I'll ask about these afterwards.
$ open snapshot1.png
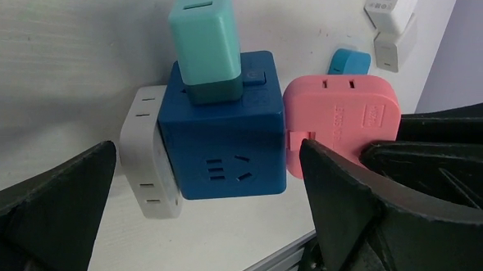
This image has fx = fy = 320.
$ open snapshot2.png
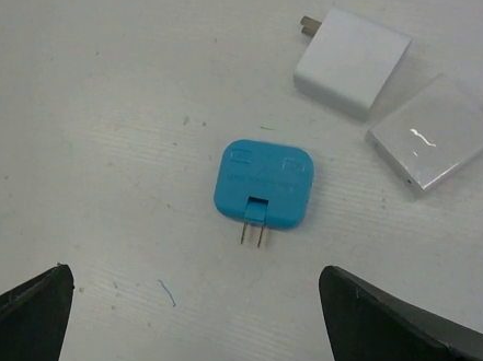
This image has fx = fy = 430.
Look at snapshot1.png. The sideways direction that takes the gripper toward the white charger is left.
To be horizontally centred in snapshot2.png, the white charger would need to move left.
